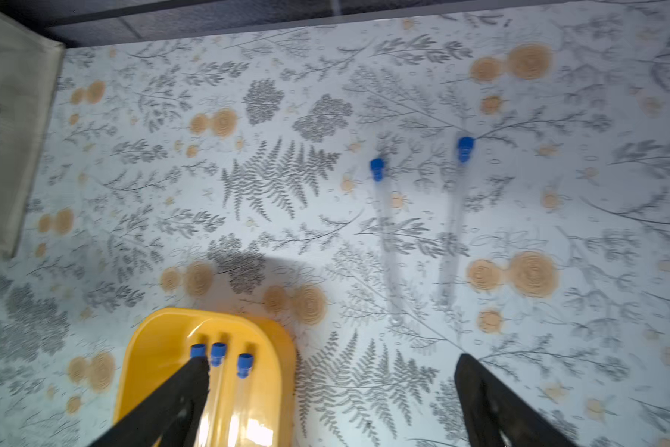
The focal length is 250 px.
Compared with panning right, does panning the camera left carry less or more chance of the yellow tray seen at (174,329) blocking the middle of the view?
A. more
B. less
A. more
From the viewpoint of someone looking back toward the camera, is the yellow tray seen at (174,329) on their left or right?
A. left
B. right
B. right
